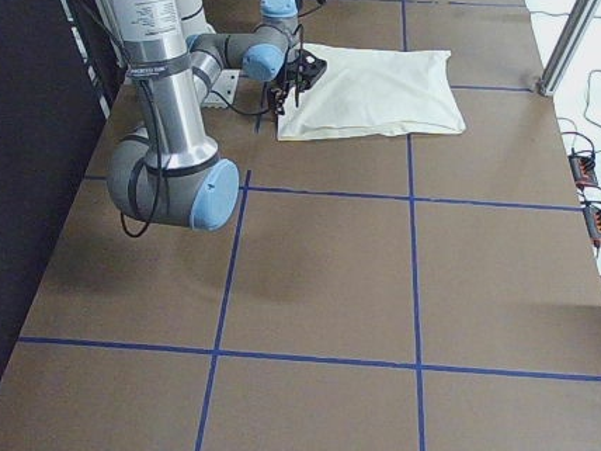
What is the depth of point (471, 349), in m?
1.028
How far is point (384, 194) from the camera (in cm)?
124.4
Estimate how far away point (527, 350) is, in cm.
102.8
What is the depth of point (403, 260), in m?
1.143
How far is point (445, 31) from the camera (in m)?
1.618
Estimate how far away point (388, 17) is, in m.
1.640
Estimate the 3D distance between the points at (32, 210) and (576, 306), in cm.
117.7
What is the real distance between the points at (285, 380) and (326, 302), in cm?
17.9
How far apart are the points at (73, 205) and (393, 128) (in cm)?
81.4
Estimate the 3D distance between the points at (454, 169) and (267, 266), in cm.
52.8
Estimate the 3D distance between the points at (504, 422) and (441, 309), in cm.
23.7
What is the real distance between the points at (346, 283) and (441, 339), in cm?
22.5
